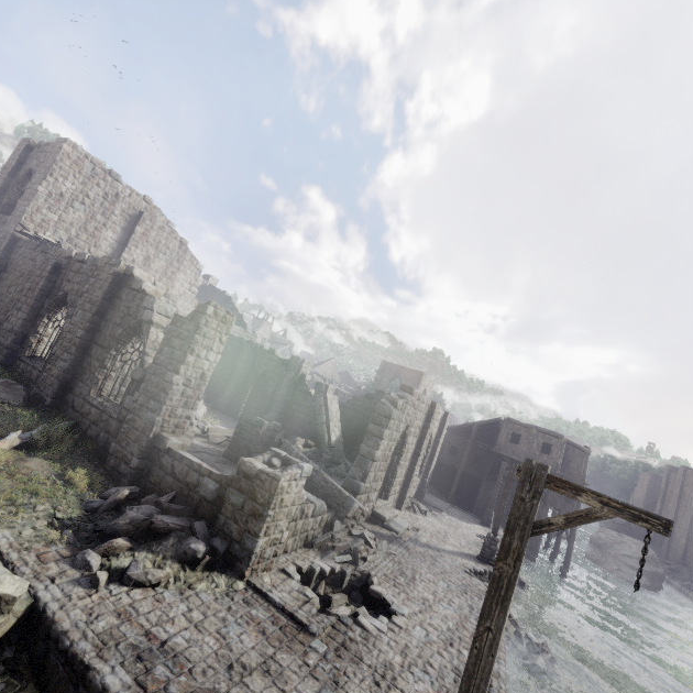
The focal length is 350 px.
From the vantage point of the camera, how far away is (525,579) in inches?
832

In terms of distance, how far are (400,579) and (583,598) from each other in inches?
855

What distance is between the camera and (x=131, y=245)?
75.6 feet

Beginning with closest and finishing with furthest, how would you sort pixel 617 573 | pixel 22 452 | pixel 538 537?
pixel 22 452, pixel 538 537, pixel 617 573

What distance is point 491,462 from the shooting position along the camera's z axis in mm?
30744

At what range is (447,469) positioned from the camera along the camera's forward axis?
1475 inches

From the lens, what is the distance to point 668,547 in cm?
4744

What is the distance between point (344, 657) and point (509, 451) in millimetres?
26887

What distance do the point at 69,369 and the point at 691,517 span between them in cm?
6550

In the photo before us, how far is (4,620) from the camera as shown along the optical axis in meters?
5.02

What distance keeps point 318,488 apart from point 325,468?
6.71m

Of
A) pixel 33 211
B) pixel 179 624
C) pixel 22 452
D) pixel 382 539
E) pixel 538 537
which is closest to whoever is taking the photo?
pixel 179 624

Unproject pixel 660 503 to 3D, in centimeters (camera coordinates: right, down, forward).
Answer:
(4706, 2360, 5272)

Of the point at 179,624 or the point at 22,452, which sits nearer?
the point at 179,624

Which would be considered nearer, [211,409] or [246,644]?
[246,644]

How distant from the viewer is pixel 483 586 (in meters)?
13.5

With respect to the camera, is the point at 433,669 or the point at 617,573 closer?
the point at 433,669

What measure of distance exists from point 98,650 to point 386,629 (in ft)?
19.9

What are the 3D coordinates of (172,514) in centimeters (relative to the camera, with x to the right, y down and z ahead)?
(-421, 408, 848)

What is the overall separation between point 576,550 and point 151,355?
49.8 meters

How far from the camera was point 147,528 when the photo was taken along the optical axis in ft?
25.8

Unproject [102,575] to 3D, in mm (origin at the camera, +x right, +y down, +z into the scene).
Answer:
(-4447, 4204, 6395)

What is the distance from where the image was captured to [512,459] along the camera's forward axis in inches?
1163
